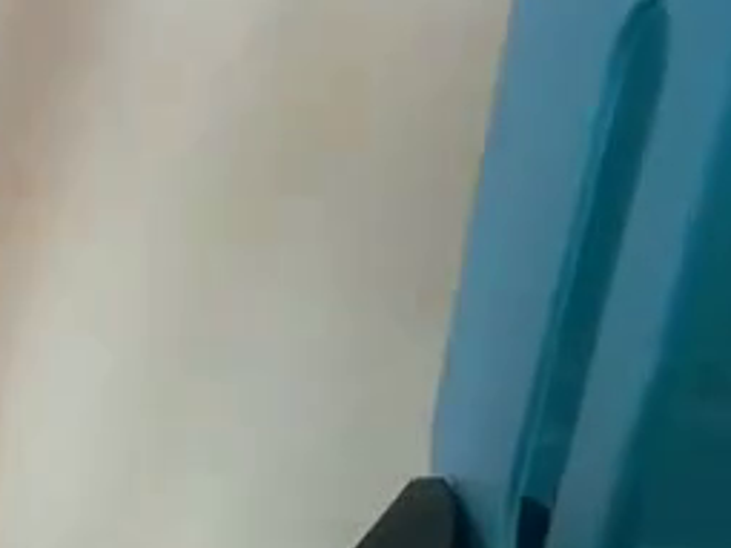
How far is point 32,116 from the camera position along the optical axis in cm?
20.9

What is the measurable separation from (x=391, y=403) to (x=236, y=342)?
3.9 centimetres

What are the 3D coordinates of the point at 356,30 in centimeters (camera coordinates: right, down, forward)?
(-0.2, -5.2, 20.7)

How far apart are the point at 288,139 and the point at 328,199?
0.052 ft

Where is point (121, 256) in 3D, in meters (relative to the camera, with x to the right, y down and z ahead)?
(-0.056, -0.004, 0.214)

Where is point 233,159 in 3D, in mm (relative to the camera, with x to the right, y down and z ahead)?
(-29, -25, 211)

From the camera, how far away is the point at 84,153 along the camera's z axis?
0.210m

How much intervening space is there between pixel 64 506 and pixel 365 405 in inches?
3.07

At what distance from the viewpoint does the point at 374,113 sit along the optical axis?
21.0cm

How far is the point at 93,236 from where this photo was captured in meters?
0.213

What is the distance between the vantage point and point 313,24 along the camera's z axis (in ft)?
0.678

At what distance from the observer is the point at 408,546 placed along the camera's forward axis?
0.272 feet

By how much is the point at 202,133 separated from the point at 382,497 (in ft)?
0.314

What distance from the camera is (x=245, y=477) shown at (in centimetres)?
22.3

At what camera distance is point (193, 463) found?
0.222 metres

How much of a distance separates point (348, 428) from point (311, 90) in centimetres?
7.9

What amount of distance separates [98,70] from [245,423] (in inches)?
3.39

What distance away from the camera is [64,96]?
20.8cm
